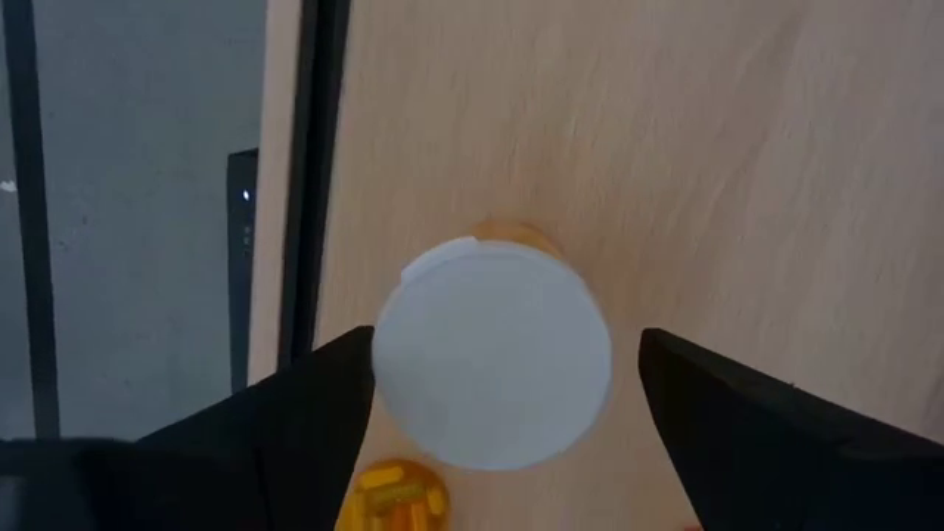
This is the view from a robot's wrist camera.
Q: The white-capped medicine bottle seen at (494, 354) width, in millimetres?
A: about 42 millimetres
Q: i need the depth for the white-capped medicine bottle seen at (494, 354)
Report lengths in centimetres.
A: about 8.2 centimetres
